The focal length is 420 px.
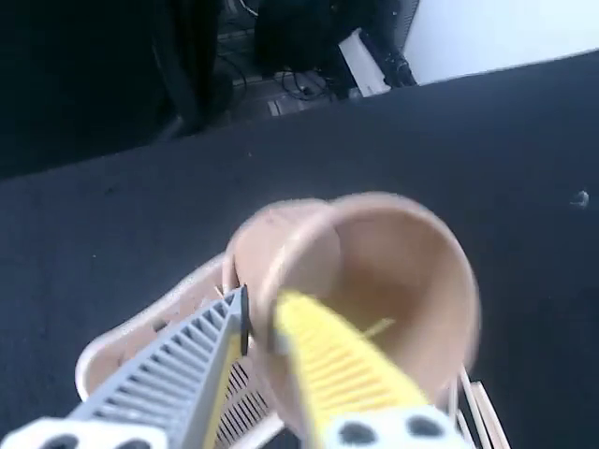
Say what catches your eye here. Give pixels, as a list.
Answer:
- paper cup [393, 271]

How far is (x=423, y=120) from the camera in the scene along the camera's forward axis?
45.5 centimetres

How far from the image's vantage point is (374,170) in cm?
42.7

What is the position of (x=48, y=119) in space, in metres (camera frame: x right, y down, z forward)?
(-0.350, -0.145, 0.622)

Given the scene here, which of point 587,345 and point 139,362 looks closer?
point 139,362

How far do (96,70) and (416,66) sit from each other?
2.446 feet

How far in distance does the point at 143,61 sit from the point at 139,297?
39.6cm

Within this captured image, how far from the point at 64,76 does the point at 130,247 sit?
1.086ft

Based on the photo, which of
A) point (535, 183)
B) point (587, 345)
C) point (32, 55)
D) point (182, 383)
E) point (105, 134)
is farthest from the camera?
point (105, 134)

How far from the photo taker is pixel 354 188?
1.369 ft

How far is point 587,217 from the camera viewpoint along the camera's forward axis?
1.326ft

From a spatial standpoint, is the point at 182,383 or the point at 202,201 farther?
the point at 202,201

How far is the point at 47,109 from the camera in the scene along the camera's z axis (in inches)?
23.97

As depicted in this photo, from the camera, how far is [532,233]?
39.7 cm

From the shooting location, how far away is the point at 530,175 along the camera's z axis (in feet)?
1.40

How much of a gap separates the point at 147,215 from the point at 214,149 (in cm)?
9.7

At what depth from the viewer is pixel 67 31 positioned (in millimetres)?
531

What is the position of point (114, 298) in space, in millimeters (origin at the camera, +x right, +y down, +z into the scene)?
(-149, 69, 366)
